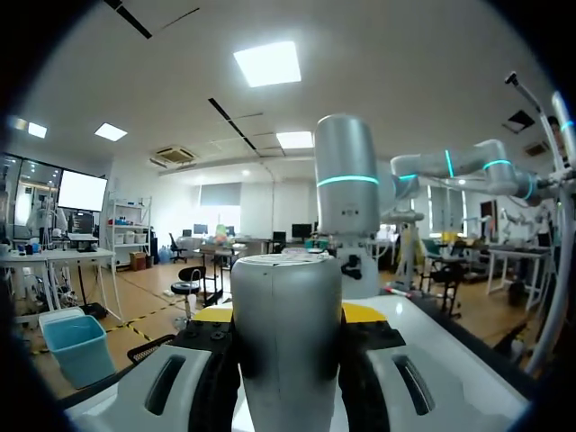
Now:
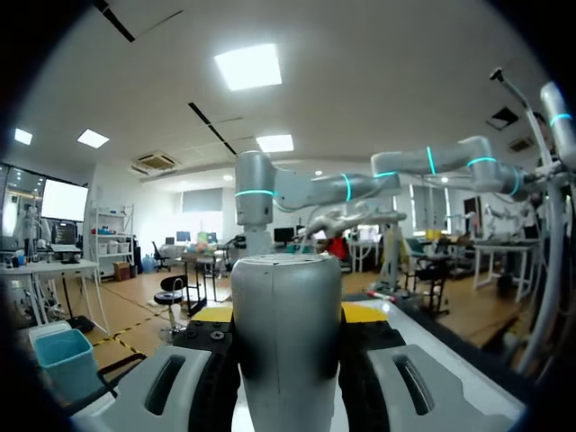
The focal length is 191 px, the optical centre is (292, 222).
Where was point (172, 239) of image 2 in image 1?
[189, 232]
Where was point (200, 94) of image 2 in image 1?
[219, 91]
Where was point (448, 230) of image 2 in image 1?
[464, 233]
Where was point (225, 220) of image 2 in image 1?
[243, 214]
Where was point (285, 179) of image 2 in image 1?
moved
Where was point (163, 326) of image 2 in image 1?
[178, 315]
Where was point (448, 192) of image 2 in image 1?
[465, 194]
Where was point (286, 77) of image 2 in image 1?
[305, 75]
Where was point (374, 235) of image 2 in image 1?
[392, 234]
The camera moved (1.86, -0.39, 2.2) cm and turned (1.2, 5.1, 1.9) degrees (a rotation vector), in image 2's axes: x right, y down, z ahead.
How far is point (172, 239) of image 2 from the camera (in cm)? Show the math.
Match in image 1: (189, 232)
Lens distortion: too large to triangulate
Depth ~ 480.1 cm
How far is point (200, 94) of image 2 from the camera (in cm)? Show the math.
Match in image 1: (219, 91)
Lens distortion: too large to triangulate
Depth ~ 169.5 cm
